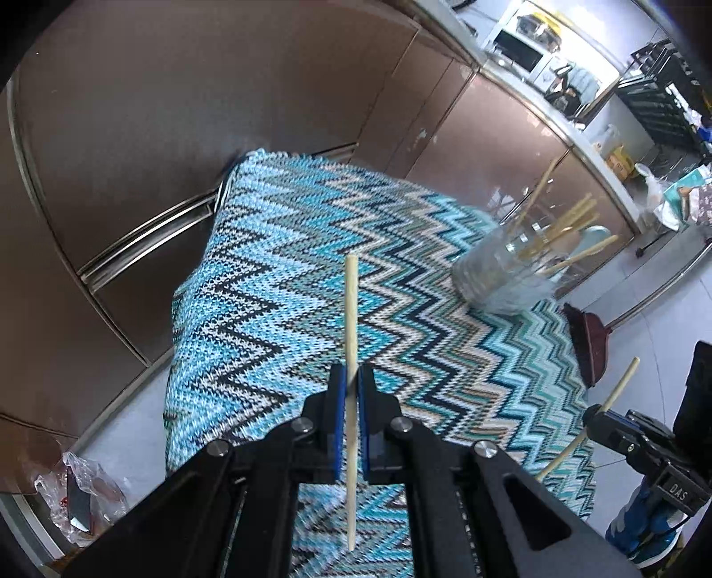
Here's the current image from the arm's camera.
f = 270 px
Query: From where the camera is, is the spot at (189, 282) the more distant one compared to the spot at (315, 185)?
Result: No
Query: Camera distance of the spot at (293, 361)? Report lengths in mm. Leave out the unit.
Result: 206
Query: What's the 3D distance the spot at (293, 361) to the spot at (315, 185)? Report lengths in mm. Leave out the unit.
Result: 228
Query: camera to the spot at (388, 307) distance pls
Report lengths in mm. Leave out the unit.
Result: 269
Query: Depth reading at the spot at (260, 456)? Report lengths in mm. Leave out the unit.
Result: 64
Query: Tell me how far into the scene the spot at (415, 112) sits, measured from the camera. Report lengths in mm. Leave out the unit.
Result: 636
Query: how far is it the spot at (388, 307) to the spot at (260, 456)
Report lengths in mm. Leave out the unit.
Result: 217
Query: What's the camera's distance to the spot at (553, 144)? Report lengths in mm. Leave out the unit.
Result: 672
